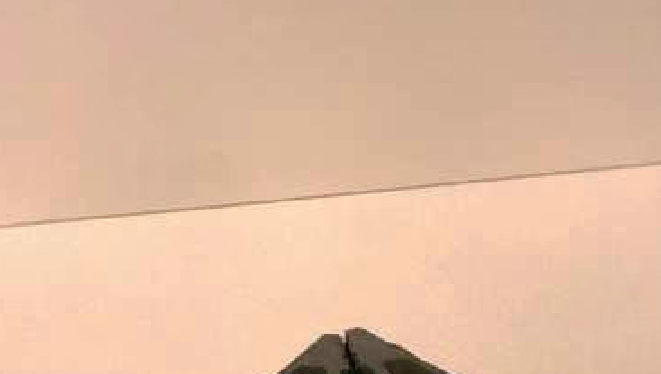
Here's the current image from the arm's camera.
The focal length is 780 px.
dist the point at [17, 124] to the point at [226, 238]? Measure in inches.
7.6 inches
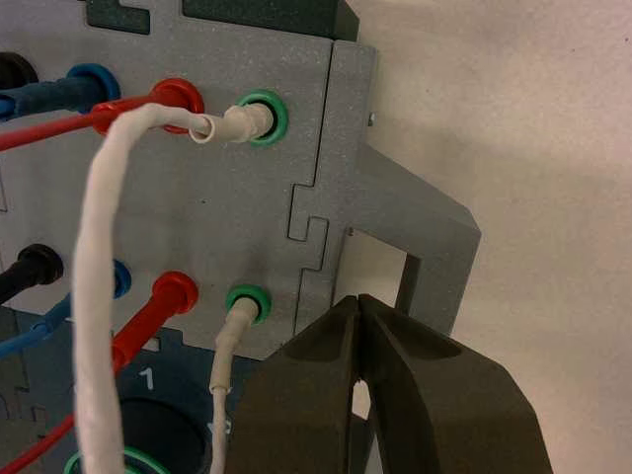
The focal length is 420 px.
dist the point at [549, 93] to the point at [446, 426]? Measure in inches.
4.4 inches
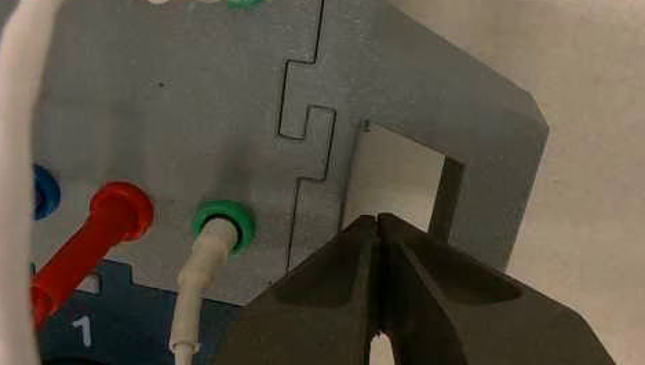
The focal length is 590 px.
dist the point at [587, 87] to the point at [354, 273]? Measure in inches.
3.3 inches
